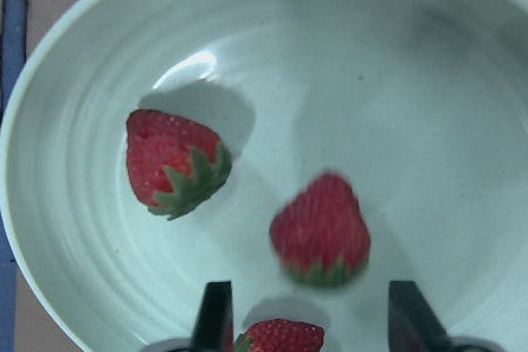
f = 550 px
Q: Verify: width of the strawberry at (176, 159) > 2cm?
A: Yes
Q: distance camera the strawberry at (176, 159)
[cm] Number only.
A: 15.8
